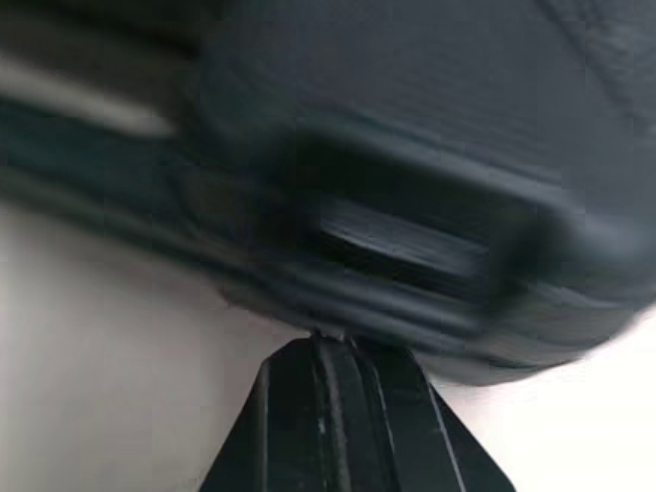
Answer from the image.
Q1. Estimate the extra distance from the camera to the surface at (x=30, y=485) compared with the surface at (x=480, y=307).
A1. 3.4 cm.

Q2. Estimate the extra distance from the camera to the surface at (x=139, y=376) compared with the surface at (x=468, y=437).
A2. 4.2 cm.

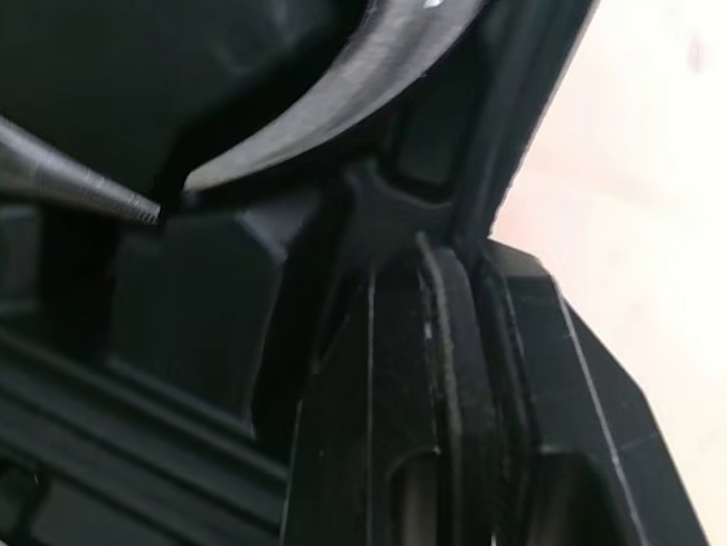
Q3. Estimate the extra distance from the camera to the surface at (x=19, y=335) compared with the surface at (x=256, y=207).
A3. 2.0 cm.

